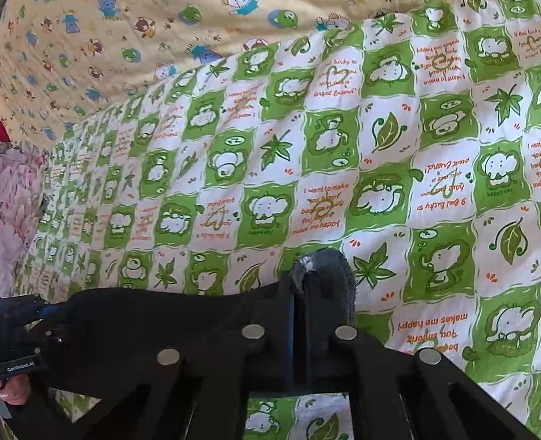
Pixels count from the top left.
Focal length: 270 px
1. Is the yellow bear-print blanket at pixel (x=220, y=4) in excess of 5 in from the lens?
Yep
2. Is the point at (x=319, y=128) in excess of 5 in from the lens?
Yep
3. Is the point at (x=99, y=64) in excess of 20 in from the lens?
Nope
4. Is the point at (x=187, y=174) in excess of 20 in from the lens?
Nope
5. Is the point at (x=476, y=287) in excess of 3 in from the lens?
Yep
6. Is the point at (x=353, y=64) in excess of 5 in from the lens?
Yep
7. How far does the point at (x=73, y=92) lie from the point of view of this shot, in inches? Number only.
13.3
